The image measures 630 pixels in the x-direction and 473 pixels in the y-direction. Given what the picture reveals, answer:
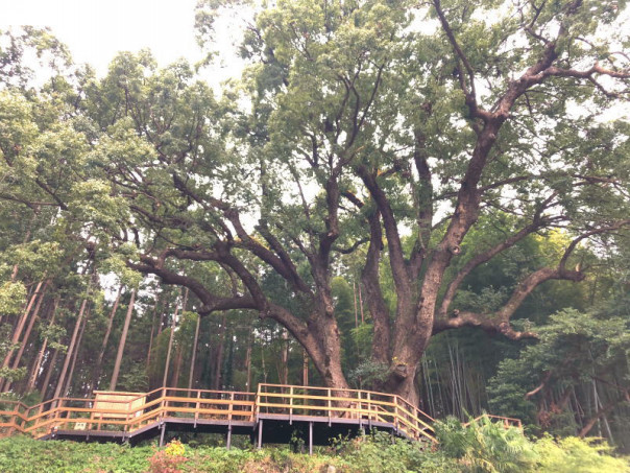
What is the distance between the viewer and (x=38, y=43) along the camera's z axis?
1407cm

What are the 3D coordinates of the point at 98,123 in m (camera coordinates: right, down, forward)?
(-7.83, -4.08, 14.10)

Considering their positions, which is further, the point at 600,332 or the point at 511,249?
the point at 511,249

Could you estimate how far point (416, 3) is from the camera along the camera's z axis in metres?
13.0

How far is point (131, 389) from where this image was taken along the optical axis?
23.6 m

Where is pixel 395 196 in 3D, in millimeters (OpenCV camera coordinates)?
(3538, -1734, 17067)

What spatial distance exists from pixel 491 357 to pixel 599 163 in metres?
9.71

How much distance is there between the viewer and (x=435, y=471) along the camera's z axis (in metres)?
8.52

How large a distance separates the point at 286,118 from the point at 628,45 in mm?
11532

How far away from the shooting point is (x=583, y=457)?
7.19 metres

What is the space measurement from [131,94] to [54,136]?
3.64 metres

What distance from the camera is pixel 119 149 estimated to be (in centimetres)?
1187

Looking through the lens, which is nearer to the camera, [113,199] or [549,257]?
[113,199]

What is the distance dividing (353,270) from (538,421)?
1064cm

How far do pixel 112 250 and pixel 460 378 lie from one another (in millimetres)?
17286

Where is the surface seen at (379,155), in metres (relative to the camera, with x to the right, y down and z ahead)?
(2.45, -3.11, 14.91)

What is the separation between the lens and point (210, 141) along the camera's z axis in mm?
14370

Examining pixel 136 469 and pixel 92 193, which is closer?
pixel 136 469

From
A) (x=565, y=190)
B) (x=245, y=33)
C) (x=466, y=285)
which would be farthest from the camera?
(x=466, y=285)

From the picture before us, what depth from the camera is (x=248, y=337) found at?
78.9 ft

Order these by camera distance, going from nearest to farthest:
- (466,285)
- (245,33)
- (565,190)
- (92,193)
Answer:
(92,193) → (565,190) → (245,33) → (466,285)

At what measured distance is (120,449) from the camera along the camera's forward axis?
9501 mm

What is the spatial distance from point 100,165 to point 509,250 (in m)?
16.1
